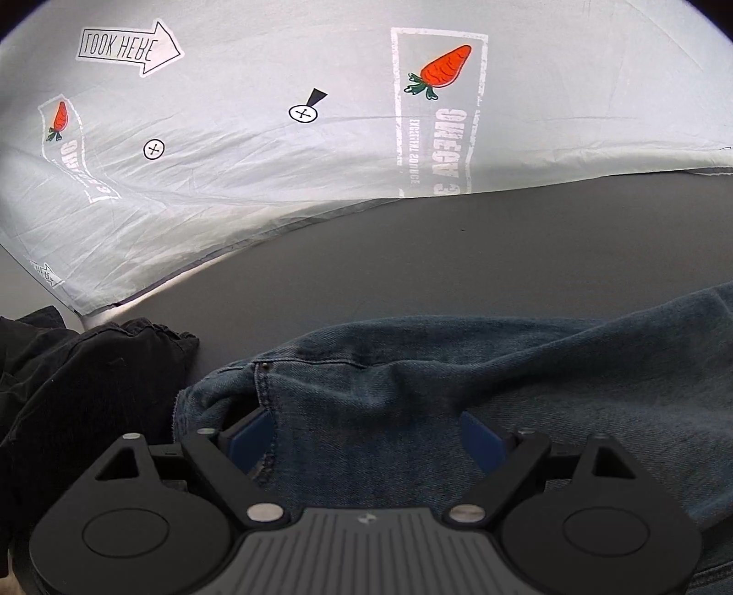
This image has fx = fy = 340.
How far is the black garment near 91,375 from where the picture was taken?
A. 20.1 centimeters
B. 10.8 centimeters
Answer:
A
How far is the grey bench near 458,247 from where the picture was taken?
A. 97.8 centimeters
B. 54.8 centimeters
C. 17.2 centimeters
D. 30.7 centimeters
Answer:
D
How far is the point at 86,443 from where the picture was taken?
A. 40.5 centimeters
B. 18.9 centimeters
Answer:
B
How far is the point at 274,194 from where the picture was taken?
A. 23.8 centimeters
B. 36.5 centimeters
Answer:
B
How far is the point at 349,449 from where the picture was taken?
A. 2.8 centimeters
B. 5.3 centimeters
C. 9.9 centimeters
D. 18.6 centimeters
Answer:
D
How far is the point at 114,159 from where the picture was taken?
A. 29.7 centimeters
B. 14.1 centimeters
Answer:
A
